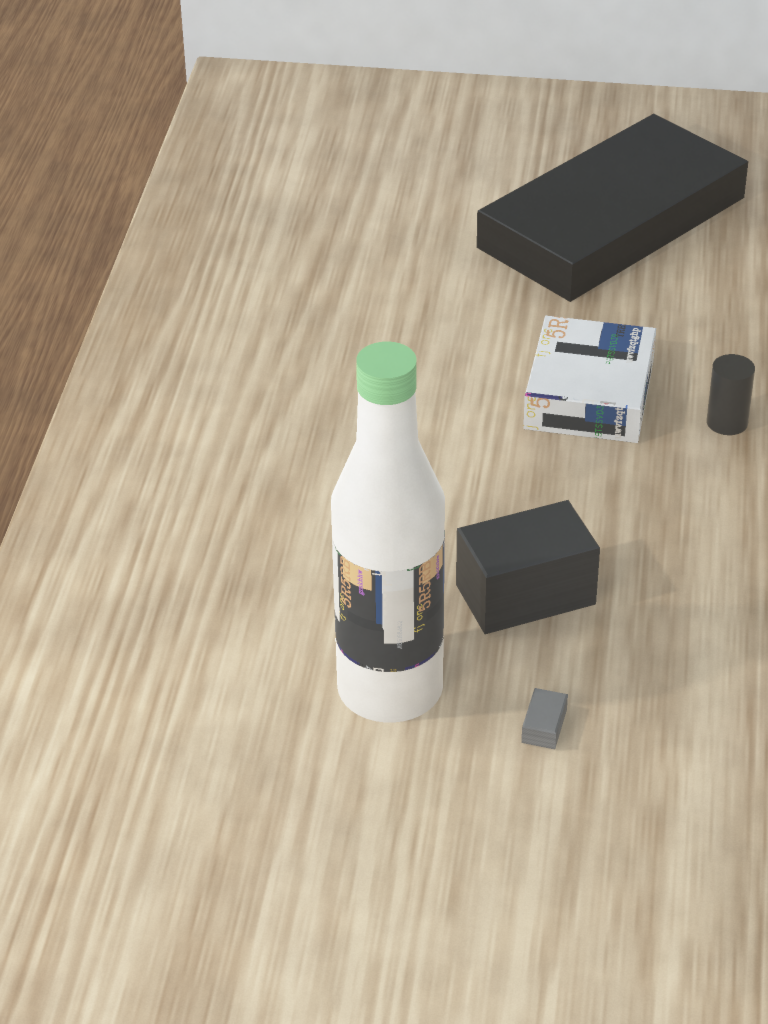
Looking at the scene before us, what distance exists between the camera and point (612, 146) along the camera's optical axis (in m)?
1.61

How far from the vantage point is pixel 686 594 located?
1.31m

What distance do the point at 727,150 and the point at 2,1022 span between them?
0.85m

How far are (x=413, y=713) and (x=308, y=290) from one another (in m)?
0.41

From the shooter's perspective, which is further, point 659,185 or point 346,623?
point 659,185

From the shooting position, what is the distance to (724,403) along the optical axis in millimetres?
1400

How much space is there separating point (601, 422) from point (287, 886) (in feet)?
1.33

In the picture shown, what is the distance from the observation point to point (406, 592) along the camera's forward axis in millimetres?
1167

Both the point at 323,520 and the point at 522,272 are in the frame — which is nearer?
the point at 323,520

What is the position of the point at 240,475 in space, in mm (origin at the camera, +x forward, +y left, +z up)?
(1391, 90, 23)

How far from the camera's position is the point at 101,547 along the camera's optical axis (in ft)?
4.40

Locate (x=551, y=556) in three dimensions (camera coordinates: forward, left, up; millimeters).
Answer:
(1261, -96, -25)

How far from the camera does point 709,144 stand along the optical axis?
161.3 cm

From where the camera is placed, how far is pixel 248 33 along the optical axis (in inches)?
69.32

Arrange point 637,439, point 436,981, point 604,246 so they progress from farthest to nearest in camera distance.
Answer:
1. point 604,246
2. point 637,439
3. point 436,981

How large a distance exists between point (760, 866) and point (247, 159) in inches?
29.35

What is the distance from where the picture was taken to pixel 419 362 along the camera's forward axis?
147.6 centimetres
